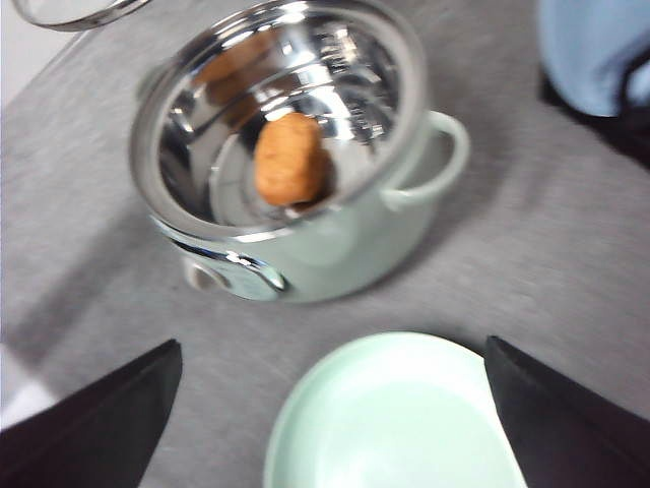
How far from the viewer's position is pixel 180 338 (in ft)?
1.419

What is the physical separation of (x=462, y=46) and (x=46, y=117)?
57.6cm

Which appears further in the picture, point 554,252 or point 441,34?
point 441,34

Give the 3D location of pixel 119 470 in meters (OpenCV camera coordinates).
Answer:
(-0.043, 0.046, 0.093)

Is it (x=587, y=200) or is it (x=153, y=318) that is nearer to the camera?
(x=587, y=200)

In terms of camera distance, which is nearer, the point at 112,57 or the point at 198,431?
the point at 198,431

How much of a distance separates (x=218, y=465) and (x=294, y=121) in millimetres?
286

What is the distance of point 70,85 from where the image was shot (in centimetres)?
68.0

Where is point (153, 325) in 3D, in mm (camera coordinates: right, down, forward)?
(-175, 81, 448)

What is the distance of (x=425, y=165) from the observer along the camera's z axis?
1.024 feet

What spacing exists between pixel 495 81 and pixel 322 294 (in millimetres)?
284

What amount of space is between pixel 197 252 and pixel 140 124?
0.430ft

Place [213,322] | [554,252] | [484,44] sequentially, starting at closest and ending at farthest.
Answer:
[554,252] → [213,322] → [484,44]

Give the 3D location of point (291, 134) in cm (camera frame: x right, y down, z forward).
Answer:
(-3.4, -8.8, 37.5)

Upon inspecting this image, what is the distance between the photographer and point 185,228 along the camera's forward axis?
1.036ft

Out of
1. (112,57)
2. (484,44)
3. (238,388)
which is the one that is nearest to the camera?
(238,388)

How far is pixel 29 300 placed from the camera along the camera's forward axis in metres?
0.509

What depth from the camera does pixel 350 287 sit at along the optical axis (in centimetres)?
36.0

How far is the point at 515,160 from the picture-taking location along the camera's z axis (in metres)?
0.418

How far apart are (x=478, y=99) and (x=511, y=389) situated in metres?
0.406

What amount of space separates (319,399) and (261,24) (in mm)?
316

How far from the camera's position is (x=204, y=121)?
40.8cm

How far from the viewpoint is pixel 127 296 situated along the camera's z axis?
0.473 meters
